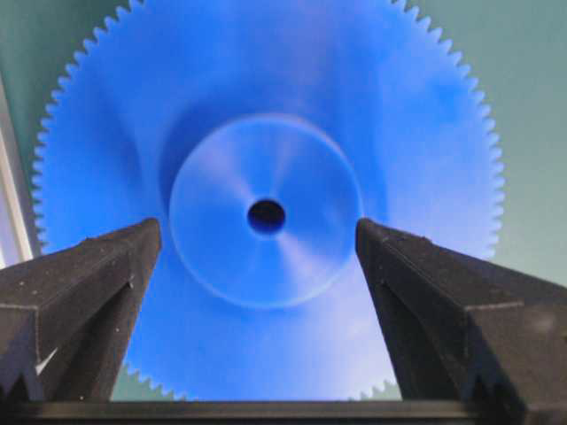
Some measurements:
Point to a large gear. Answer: (266, 114)
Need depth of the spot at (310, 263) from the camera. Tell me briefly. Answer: The spot at (310, 263) sits 0.172 m from the camera.
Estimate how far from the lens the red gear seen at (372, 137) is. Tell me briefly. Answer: I don't see the red gear anywhere in the frame.
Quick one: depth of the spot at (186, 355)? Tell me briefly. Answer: The camera sees the spot at (186, 355) at a depth of 0.187 m.
